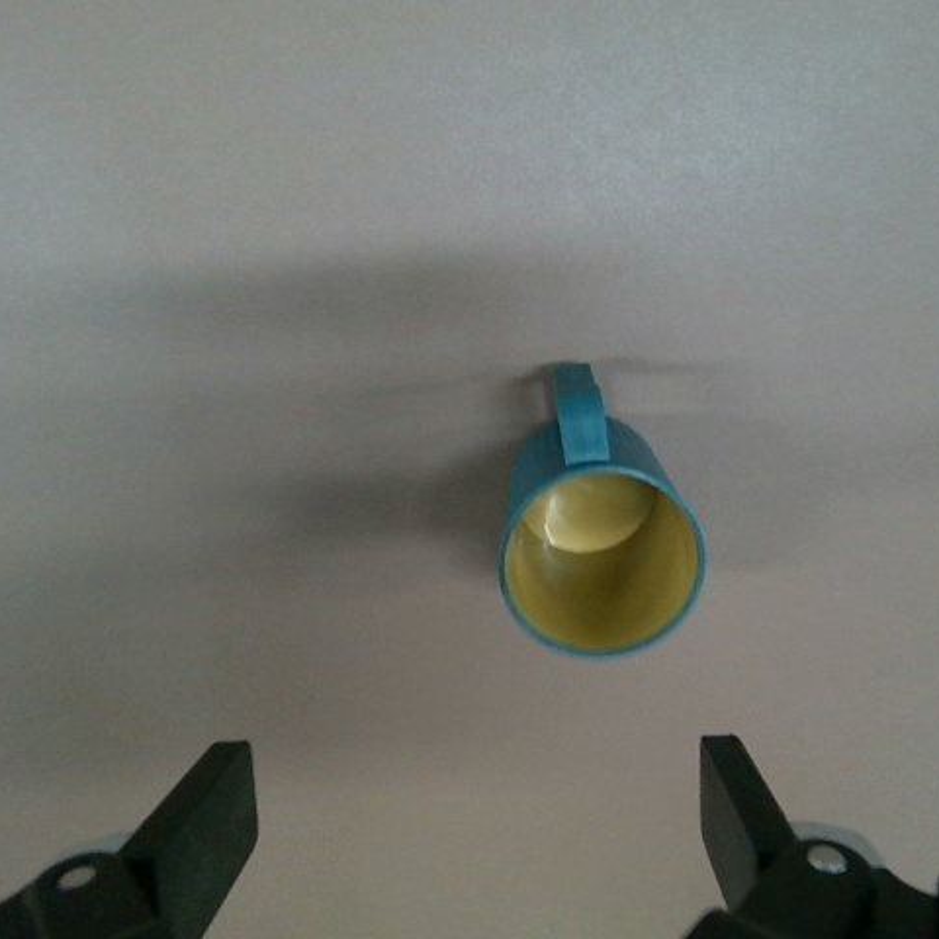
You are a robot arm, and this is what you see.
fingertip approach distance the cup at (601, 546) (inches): 8.8
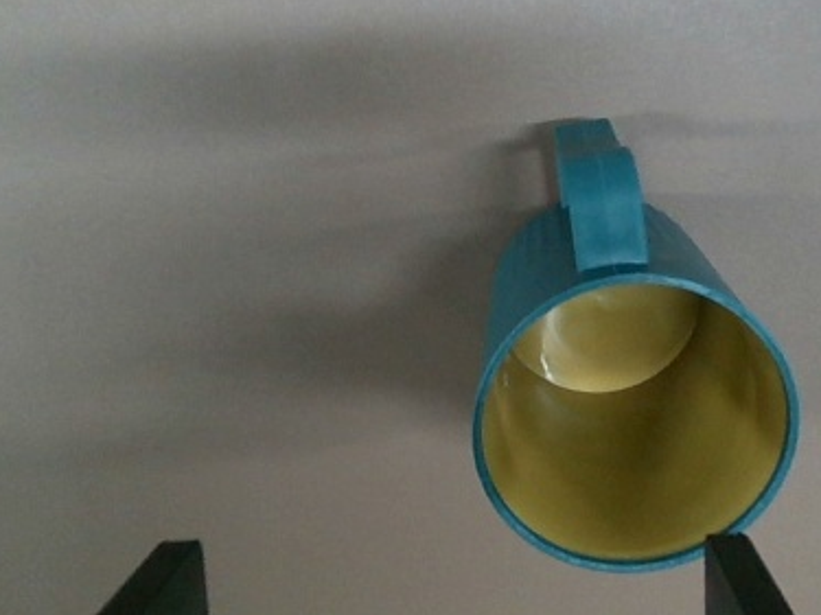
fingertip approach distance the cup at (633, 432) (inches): 4.5
